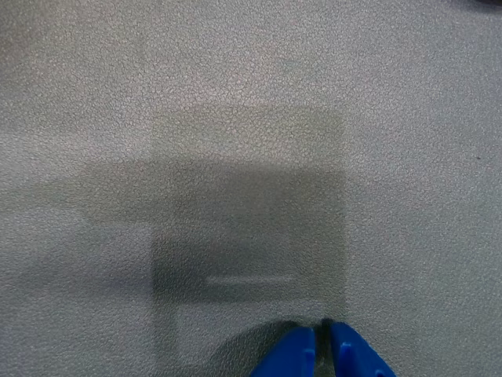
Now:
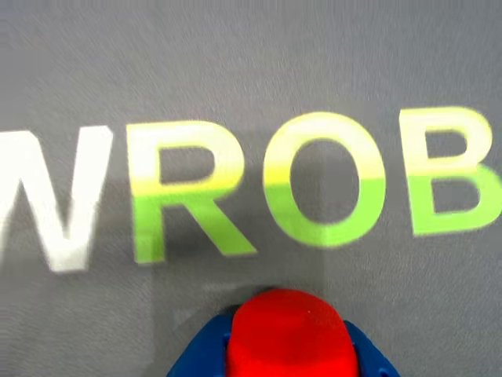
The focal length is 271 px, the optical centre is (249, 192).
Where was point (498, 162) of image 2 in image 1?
out of view
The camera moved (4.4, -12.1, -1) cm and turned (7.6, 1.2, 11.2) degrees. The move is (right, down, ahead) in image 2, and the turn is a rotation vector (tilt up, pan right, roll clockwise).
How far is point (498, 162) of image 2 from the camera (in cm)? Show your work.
Match in image 1: out of view, so can't triangulate
Estimated depth ≈ 11.6 cm
